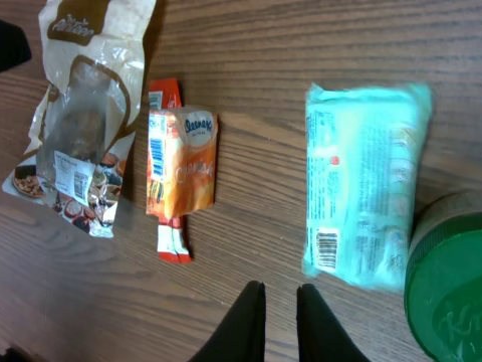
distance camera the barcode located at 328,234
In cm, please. 20.7
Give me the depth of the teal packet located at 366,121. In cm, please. 18.6
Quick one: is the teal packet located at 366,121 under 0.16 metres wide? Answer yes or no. yes
